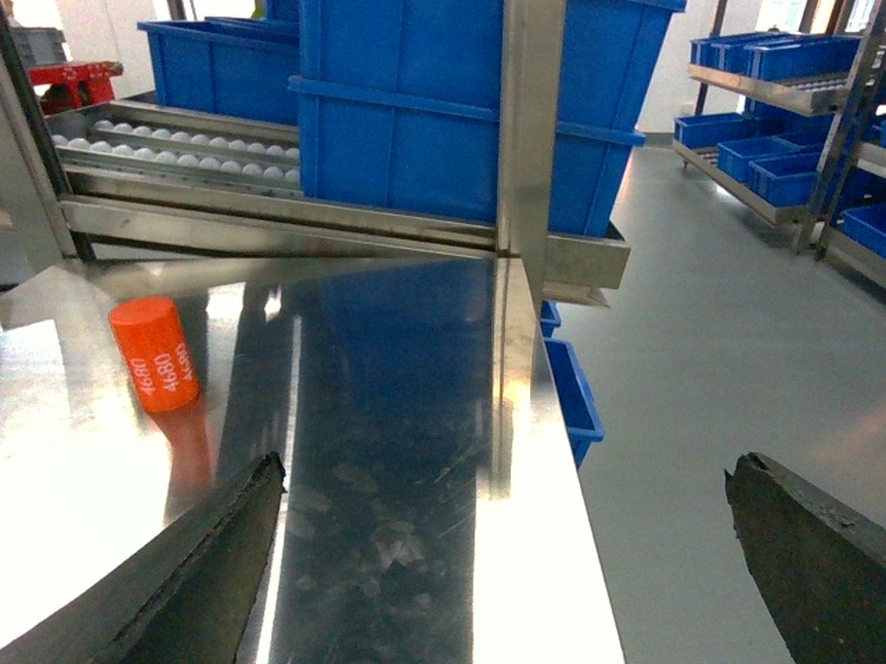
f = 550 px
- How long is the capacitor at (154, 354) in actual size (cm)? Tell me briefly.
- Maybe 9.4 cm.
